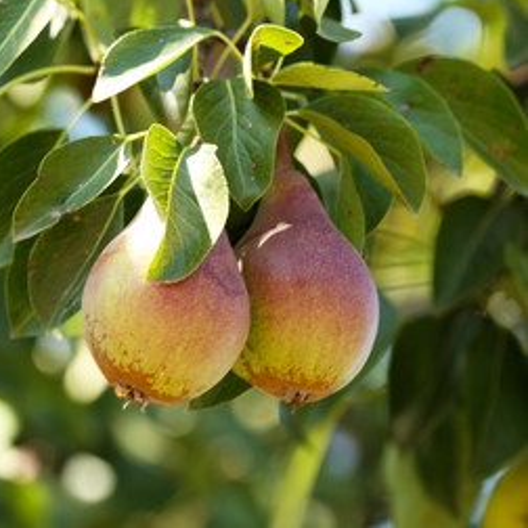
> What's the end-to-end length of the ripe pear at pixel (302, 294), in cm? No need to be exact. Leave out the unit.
11
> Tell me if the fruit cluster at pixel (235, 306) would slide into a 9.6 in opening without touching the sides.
yes
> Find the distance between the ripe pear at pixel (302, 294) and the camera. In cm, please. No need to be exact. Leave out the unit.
80
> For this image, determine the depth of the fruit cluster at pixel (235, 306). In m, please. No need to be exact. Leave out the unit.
0.78
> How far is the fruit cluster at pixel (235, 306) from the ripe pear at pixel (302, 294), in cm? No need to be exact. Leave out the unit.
3
